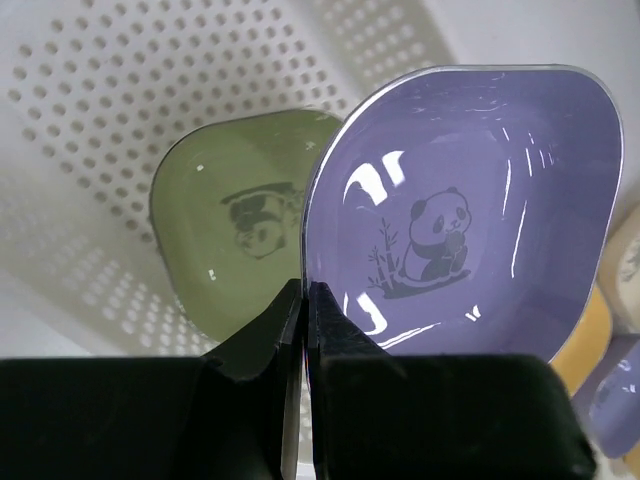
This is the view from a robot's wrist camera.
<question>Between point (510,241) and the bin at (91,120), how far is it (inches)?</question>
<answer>9.3 inches</answer>
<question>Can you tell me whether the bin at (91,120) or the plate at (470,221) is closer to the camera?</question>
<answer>the plate</answer>
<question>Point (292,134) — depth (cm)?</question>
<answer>26.7 centimetres</answer>
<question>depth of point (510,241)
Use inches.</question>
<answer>7.1 inches</answer>
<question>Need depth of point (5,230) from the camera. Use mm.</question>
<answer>220 millimetres</answer>
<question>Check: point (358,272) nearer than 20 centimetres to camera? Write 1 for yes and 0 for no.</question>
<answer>1</answer>
